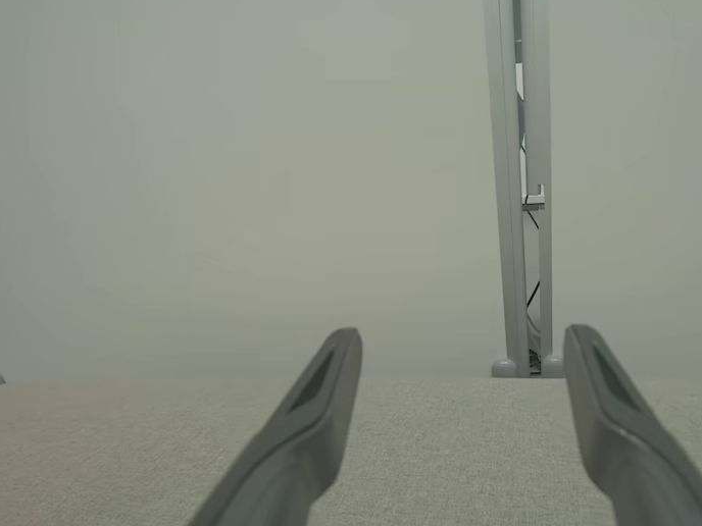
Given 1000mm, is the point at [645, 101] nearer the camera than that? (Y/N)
Y
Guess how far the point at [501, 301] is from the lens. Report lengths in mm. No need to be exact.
about 693mm
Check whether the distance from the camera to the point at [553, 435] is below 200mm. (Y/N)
N
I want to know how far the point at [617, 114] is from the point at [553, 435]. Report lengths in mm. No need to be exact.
about 433mm
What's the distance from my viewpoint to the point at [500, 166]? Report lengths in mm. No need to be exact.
about 649mm
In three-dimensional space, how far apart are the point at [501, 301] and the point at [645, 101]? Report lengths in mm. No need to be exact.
about 318mm
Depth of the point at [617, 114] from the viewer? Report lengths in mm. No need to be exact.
about 582mm
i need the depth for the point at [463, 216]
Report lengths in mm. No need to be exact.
about 678mm
